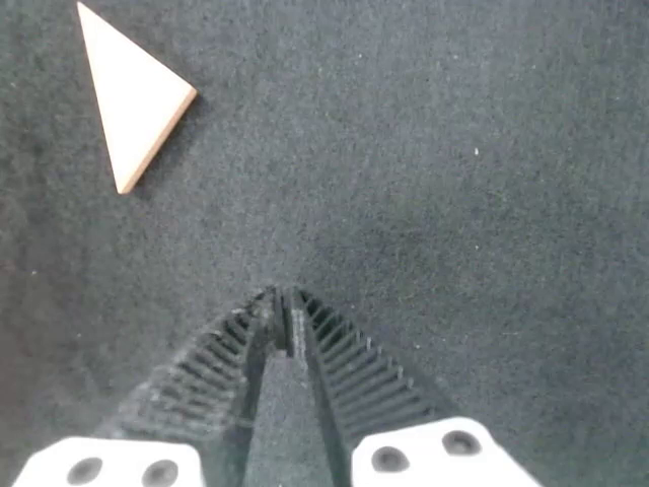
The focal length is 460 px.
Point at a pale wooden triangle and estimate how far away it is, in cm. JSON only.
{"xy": [127, 96], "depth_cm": 12.0}
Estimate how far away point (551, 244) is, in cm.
13.7
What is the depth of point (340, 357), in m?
0.097
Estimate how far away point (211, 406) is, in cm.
8.4
